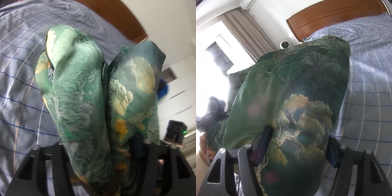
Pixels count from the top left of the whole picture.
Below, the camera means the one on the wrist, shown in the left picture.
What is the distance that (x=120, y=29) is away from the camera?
4.026ft

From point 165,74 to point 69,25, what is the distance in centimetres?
278.5

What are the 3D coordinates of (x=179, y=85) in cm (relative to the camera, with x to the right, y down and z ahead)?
(211.0, -34.7, 173.8)

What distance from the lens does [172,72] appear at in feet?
6.48

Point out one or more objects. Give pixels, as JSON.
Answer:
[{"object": "grey-blue striped cover", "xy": [14, 84]}, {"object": "green silky garment", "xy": [98, 96]}]

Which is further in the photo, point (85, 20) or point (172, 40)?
point (172, 40)

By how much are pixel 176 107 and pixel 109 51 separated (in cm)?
215.0

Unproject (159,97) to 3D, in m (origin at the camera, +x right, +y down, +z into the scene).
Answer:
(1.360, -0.020, 1.726)

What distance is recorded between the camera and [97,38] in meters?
0.70

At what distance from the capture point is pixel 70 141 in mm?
60

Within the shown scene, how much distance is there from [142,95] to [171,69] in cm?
296.1

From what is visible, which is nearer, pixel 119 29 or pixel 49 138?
pixel 49 138

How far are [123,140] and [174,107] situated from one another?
8.176ft

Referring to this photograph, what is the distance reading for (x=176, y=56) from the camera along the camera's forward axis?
166.5 cm

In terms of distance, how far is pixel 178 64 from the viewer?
1.82 meters

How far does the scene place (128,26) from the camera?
1.19 meters

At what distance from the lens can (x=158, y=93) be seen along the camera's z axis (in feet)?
5.58
